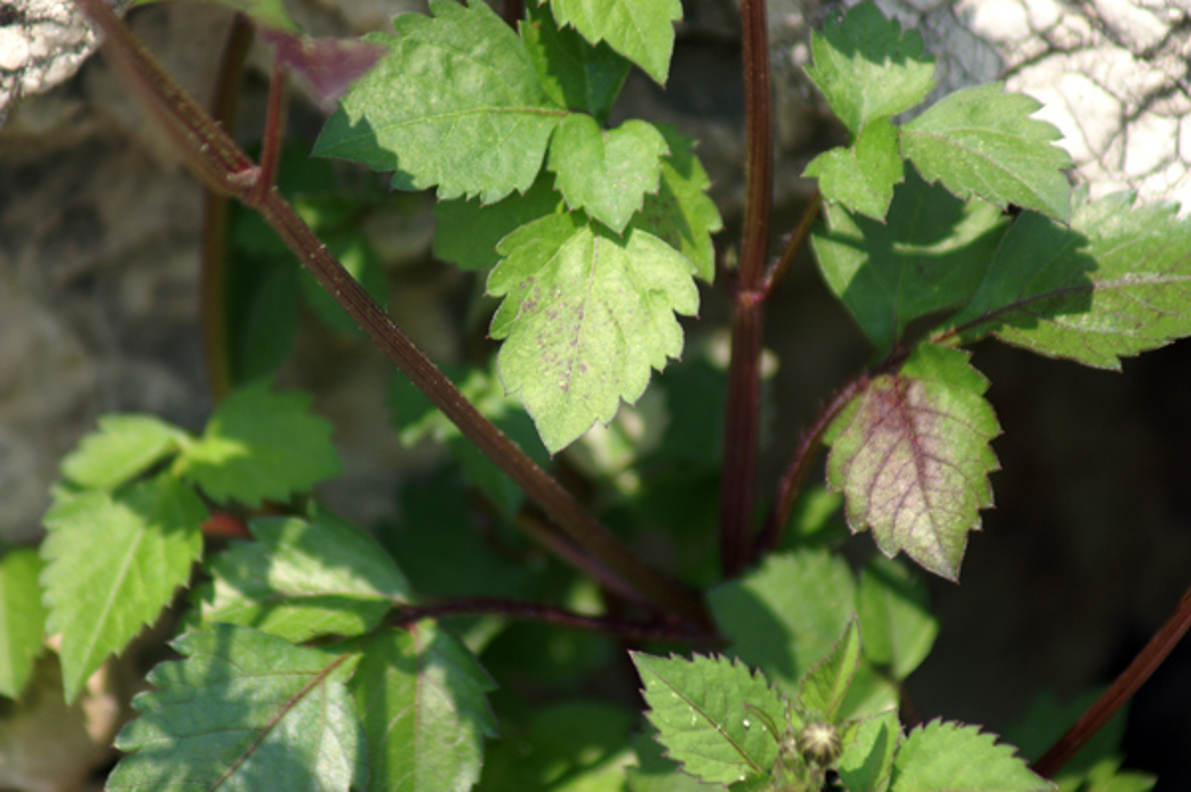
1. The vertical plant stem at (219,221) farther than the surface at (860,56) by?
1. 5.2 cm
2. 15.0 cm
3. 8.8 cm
1
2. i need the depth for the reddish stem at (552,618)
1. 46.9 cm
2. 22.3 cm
2
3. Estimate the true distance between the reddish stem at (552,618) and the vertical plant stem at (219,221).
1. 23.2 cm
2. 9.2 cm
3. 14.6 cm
2
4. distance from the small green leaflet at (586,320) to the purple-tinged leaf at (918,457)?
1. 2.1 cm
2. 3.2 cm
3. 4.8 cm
3
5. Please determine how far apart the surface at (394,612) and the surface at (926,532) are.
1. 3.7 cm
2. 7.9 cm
2
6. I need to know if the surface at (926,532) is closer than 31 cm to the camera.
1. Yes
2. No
1
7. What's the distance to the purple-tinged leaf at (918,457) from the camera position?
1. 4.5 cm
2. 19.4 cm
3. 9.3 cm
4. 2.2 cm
2
